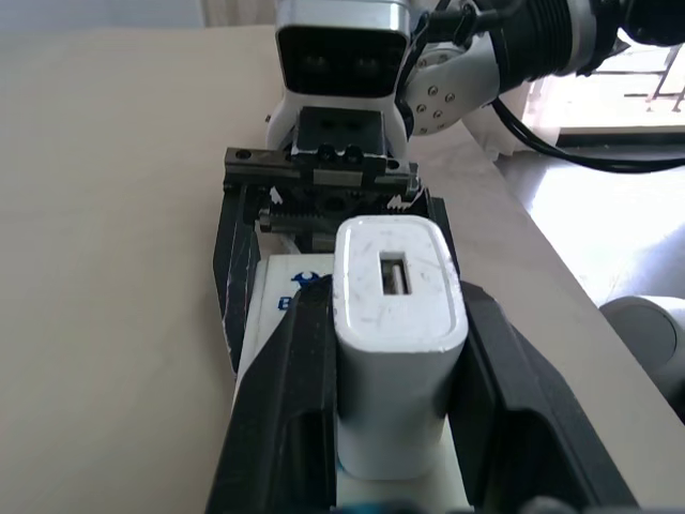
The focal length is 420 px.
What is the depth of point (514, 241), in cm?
22.7
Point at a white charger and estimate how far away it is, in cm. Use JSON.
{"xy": [400, 320], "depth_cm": 7.1}
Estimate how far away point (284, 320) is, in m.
0.079
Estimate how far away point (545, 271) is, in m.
0.208
